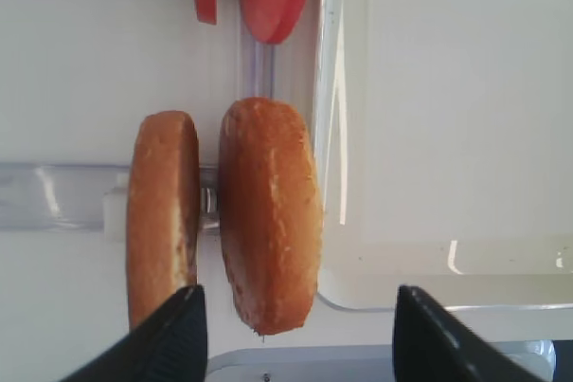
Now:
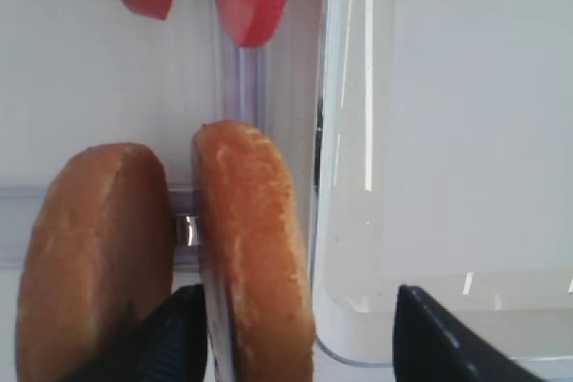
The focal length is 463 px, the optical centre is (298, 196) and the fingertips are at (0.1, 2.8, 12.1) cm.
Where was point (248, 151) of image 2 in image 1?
[275, 105]
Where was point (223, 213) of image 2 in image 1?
[260, 141]
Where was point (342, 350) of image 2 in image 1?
[334, 297]
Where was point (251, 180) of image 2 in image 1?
[278, 120]
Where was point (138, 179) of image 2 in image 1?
[189, 139]
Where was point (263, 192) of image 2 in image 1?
[287, 128]
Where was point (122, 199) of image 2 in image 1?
[185, 144]
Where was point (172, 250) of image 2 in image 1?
[198, 214]
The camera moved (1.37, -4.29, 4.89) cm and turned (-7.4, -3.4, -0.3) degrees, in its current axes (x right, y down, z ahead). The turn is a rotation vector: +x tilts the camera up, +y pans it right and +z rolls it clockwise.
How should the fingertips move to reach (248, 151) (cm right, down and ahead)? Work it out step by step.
Match in image 1: (275, 105)
Lens distortion: small
Without the rotation = (275, 105) rotated by (7.4, 3.4, 0.3) degrees = (303, 41)
Parallax in y = 41 - 151 = -110 px
Pixels from centre = 41 - 196 = -155 px
Depth = (focal length * move down - pixels from centre * move ahead) / parallax = (463 * (-4.29) - (-155) * 4.89) / (-110) = (-1986.27 - (-757.95)) / (-110) = -1228.32 / (-110) = 11.2 cm
Right of the camera = (x - centre x) * depth / focal length = (248 - 298) * 11.2 / 463 = -1.2 cm
Down from the camera = (y - centre y) * depth / focal length = (151 - 196) * 11.2 / 463 = -1.1 cm
From the fingertips = (right, down, depth) - fingertips = (-1.2, -1.1, 11.2) - (0.1, 2.8, 12.1) = (-1.3, -3.9, -0.9) cm
Is that point where the fingertips would close? no
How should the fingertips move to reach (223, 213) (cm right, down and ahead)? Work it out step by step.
Match in image 1: (260, 141)
Lens distortion: small
Without the rotation = (260, 141) rotated by (7.4, 3.4, 0.3) degrees = (287, 79)
Parallax in y = 79 - 213 = -134 px
Pixels from centre = 79 - 196 = -117 px
Depth = (focal length * move down - pixels from centre * move ahead) / parallax = (463 * (-4.29) - (-117) * 4.89) / (-134) = (-1986.27 - (-572.13)) / (-134) = -1414.14 / (-134) = 10.6 cm
Right of the camera = (x - centre x) * depth / focal length = (223 - 298) * 10.6 / 463 = -1.7 cm
Down from the camera = (y - centre y) * depth / focal length = (213 - 196) * 10.6 / 463 = 0.4 cm
From the fingertips = (right, down, depth) - fingertips = (-1.7, 0.4, 10.6) - (0.1, 2.8, 12.1) = (-1.8, -2.4, -1.5) cm
Is that point where the fingertips would close? no
